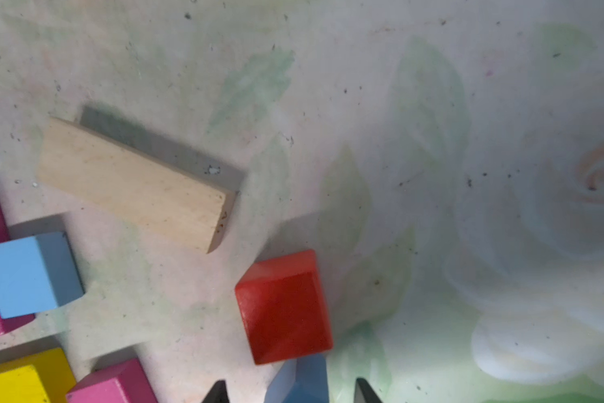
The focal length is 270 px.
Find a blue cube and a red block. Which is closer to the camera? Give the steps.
Blue cube: pixel (31, 271), depth ~ 11.4 cm
Red block: pixel (279, 295), depth ~ 9.2 cm
Compare the depths: 9.2 < 11.4
Closer to the camera: red block
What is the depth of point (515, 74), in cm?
10.2
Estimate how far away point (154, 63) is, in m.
0.112
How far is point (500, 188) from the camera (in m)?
0.109
